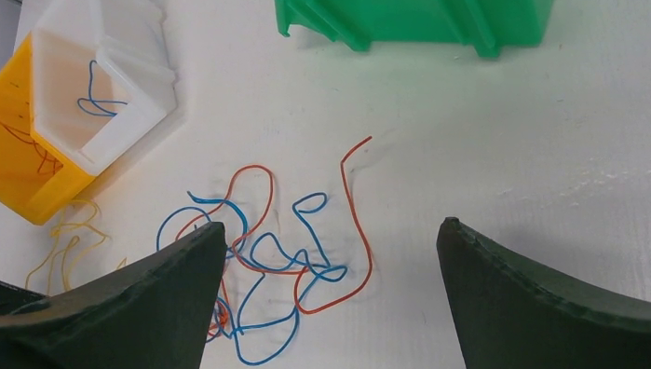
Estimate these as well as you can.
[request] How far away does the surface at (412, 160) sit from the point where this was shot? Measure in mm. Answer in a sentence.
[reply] From the lens, the surface at (412, 160) is about 252 millimeters away.
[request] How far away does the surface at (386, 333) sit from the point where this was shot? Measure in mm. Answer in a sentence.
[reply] From the lens, the surface at (386, 333) is about 242 millimeters away.
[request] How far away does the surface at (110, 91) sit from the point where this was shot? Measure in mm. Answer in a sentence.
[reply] From the lens, the surface at (110, 91) is about 473 millimeters away.
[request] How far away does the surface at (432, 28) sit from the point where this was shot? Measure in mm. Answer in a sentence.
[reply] From the lens, the surface at (432, 28) is about 231 millimeters away.
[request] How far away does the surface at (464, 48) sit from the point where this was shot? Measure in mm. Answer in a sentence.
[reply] From the lens, the surface at (464, 48) is about 245 millimeters away.
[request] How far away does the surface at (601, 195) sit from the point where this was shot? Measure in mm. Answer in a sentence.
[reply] From the lens, the surface at (601, 195) is about 192 millimeters away.
